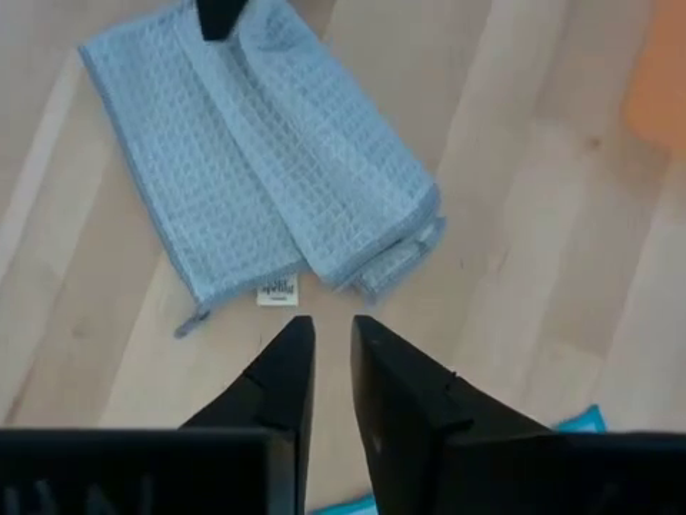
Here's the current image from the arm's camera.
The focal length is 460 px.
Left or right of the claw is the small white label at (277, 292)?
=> left
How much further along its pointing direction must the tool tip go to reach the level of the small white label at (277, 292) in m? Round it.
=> about 0.16 meters
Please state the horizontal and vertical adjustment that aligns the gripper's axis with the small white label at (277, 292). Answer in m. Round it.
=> left by 0.02 meters and down by 0.06 meters
